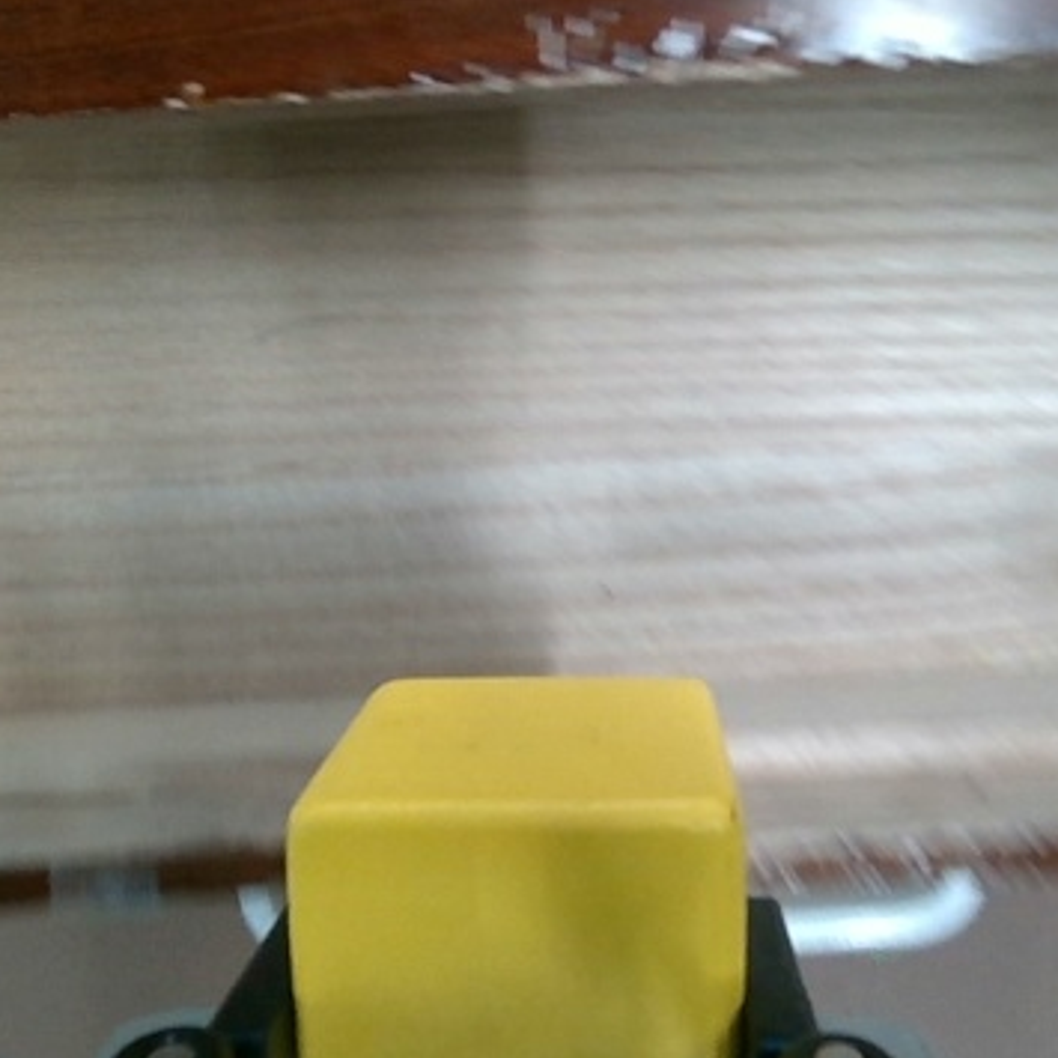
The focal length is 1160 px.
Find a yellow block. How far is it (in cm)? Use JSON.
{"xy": [514, 850], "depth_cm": 12.3}
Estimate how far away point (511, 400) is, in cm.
26.6
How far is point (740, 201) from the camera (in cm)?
25.9
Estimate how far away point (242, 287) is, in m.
0.26
